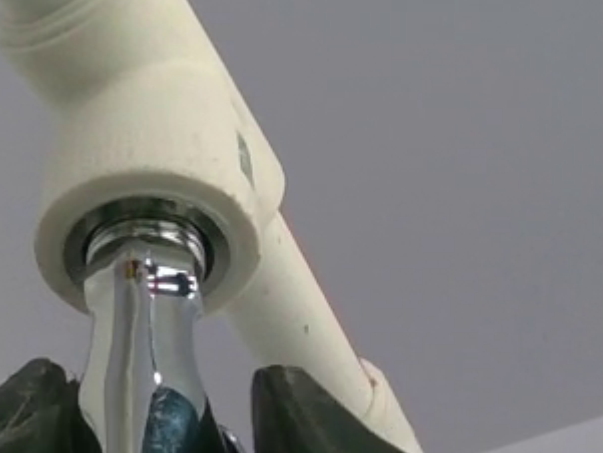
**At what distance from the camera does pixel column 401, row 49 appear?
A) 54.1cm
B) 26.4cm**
A) 54.1cm

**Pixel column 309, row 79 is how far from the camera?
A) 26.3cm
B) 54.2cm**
B) 54.2cm

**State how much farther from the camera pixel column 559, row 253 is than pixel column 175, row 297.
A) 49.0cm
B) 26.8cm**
A) 49.0cm

